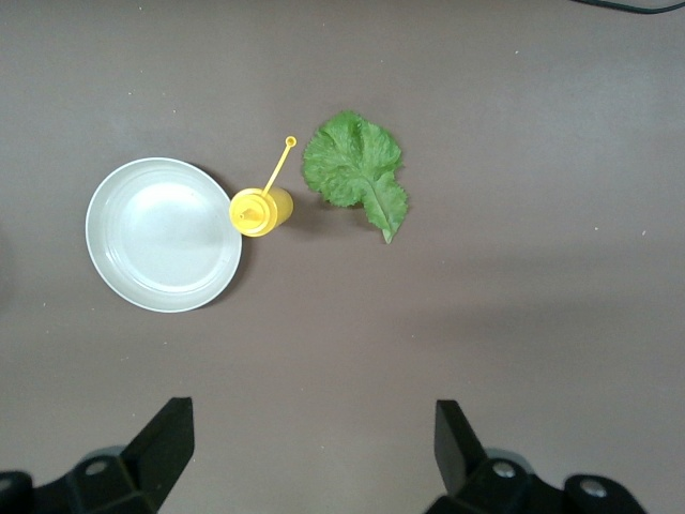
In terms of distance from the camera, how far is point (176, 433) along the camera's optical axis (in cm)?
13.5

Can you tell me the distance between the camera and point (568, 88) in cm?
51.5

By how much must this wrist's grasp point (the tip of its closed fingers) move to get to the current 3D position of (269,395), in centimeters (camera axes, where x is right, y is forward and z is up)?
(-9.8, 42.7, -13.6)

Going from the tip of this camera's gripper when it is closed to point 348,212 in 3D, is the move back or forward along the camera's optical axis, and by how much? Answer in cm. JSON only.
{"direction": "forward", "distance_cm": 38.1}

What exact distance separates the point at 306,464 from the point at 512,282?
397 mm

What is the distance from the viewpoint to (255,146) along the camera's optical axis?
0.529 metres

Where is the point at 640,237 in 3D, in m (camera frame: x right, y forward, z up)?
(0.395, 0.549, 0.029)

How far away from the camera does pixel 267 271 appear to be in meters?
0.558

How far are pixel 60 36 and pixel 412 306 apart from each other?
0.560 metres

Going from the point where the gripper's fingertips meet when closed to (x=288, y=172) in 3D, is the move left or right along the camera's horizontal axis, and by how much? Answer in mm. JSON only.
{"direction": "left", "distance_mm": 62}

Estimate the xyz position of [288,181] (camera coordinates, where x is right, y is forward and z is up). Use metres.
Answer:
(-0.073, 0.537, 0.100)

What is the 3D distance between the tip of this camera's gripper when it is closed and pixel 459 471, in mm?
64

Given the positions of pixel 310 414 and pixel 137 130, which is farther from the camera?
pixel 310 414

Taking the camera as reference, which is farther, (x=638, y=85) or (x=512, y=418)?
(x=512, y=418)

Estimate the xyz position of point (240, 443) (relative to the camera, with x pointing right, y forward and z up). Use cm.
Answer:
(-15.4, 60.5, -27.2)

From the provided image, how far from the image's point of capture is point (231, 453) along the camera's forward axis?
0.608 metres

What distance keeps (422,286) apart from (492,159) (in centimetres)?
18.9

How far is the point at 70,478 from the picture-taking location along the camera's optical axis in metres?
0.103

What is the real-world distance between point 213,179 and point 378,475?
19.04 inches

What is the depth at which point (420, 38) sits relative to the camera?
50.6 centimetres

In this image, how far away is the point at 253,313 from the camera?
568 millimetres

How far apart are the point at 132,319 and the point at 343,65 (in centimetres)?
44.0

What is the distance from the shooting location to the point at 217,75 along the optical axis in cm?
51.3

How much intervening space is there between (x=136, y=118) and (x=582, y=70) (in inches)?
22.22

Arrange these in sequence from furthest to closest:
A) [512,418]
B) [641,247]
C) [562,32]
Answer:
[512,418], [641,247], [562,32]

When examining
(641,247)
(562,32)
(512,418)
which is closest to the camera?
(562,32)

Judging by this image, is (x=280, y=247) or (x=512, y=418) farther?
(x=512, y=418)
